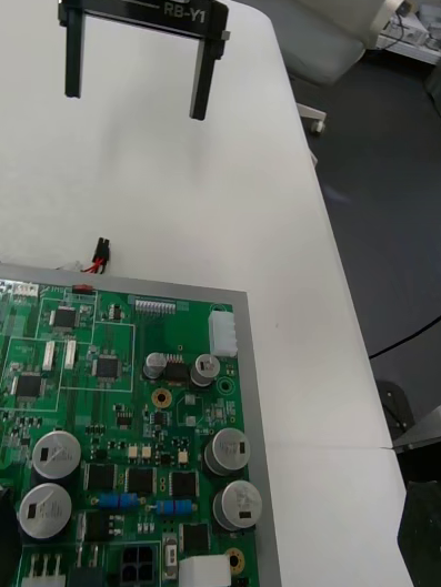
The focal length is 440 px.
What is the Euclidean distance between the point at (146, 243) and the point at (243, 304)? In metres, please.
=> 0.237 m
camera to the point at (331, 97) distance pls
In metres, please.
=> 2.740 m
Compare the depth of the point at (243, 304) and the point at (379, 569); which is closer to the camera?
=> the point at (243, 304)
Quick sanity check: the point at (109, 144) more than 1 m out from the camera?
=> no
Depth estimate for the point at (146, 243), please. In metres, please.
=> 0.464 m
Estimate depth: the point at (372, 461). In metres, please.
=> 0.396 m
